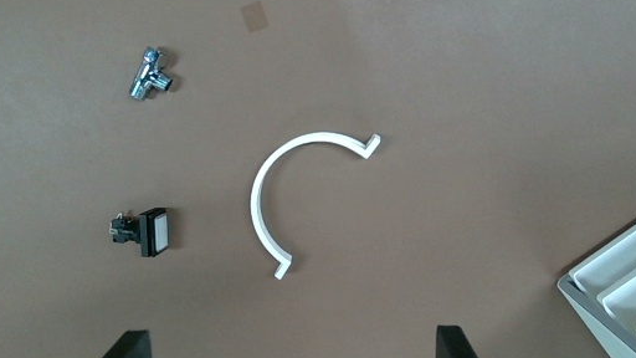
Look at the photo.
Looking down from my wrist, is the white curved clip off to my left?

No

Would the white curved clip remain out ahead of the end effector after it moves 60 cm forward?

No

In the wrist-mounted camera's picture, how far above or below the tool's aim does the white curved clip appear (centimeters)? Roughly is fine.

5 cm up

